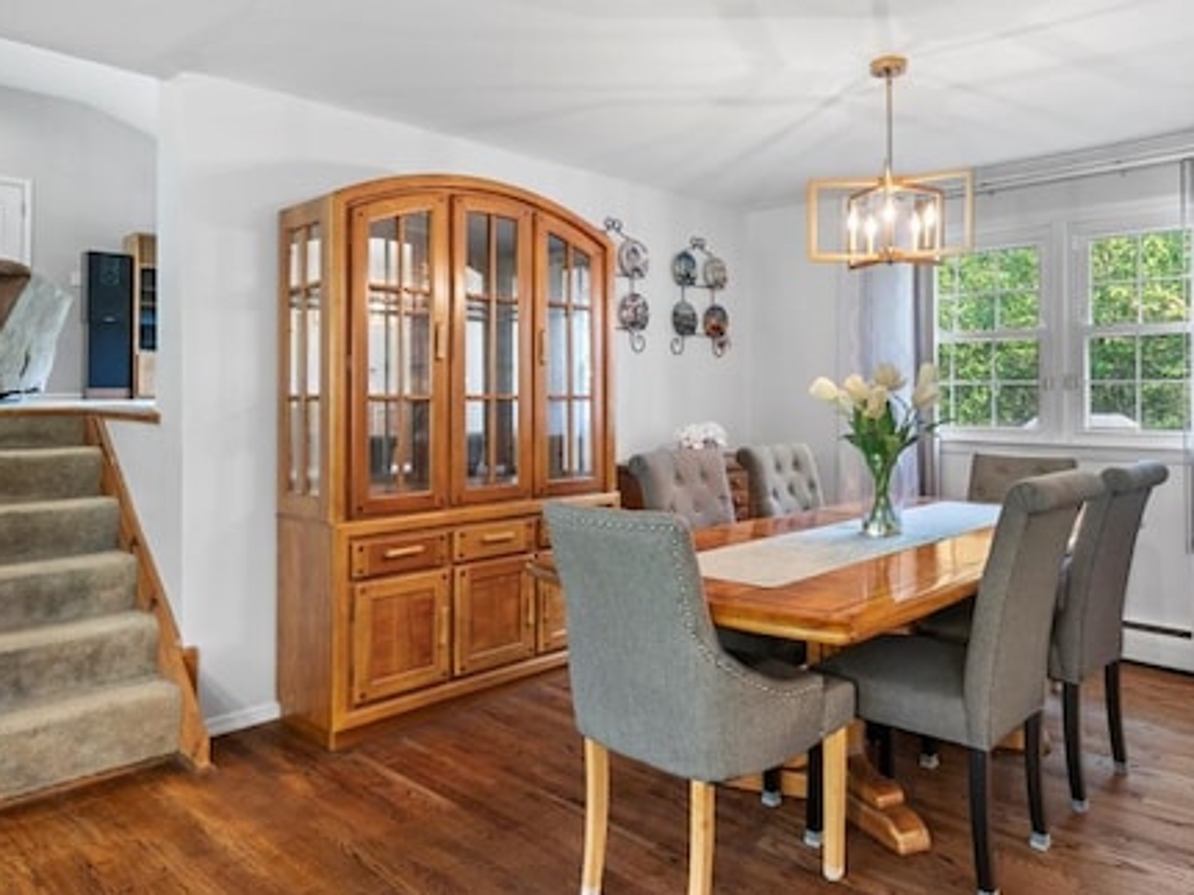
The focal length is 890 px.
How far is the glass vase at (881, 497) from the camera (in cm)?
292.2
